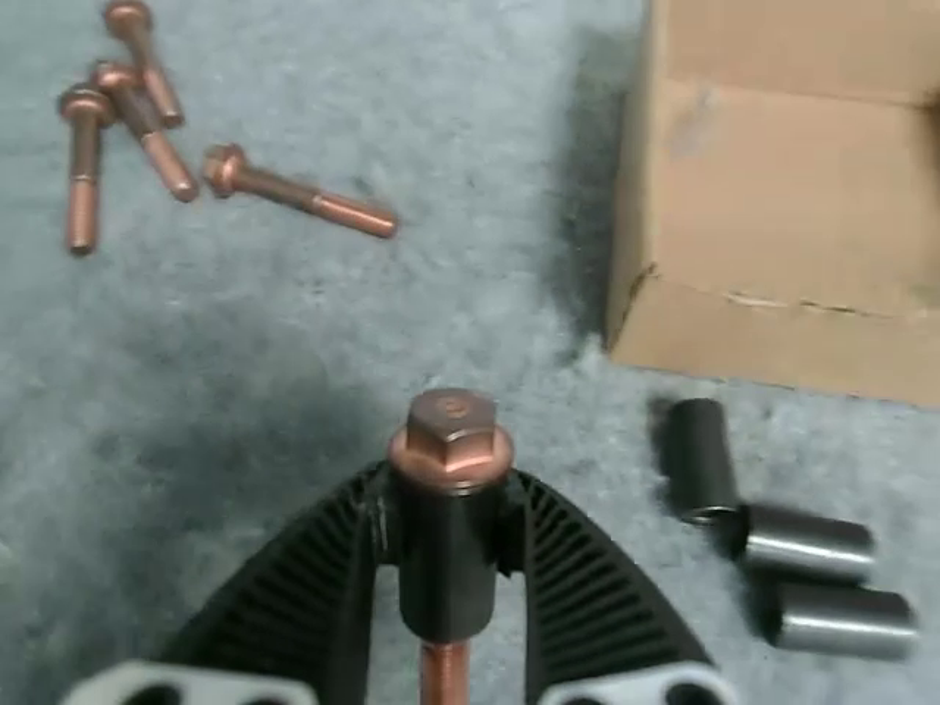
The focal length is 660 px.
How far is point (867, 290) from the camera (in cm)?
24.8
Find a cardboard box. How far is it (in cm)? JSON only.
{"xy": [774, 260], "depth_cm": 25.5}
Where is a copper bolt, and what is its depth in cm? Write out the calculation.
Position in the image: (226, 169)
Opposite edges: (202, 164), (385, 210)
Apparent size = √((385 − 202)² + (210 − 164)²) = 189 px
Actual size ≈ 7.2 cm
Depth = focal length × actual size ÷ apparent size = 660 × 7.2 ÷ 189 = 25.1 cm
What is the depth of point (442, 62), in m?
0.318
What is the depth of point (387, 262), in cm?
25.0
